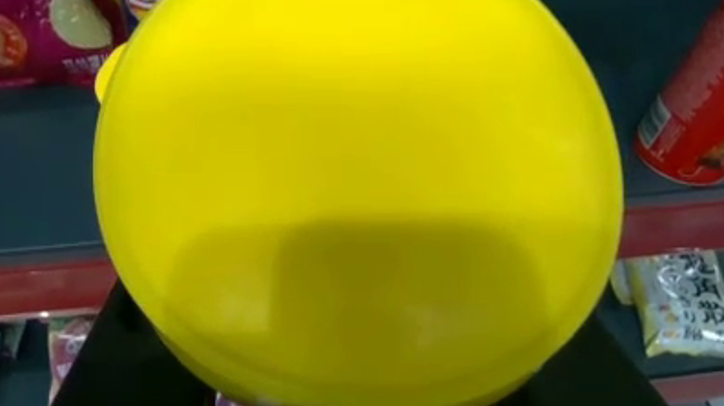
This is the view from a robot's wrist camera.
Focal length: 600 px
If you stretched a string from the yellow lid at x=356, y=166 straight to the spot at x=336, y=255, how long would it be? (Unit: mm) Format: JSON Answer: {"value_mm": 10}
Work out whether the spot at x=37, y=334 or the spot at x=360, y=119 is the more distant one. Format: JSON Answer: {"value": "spot at x=37, y=334"}
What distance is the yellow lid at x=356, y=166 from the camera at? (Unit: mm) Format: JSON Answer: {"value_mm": 68}
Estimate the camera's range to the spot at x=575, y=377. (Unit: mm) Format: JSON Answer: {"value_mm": 77}
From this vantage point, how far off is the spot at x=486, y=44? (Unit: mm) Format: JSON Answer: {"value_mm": 75}
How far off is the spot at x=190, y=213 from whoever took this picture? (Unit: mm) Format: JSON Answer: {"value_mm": 66}
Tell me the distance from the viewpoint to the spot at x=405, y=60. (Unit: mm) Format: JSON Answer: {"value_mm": 72}
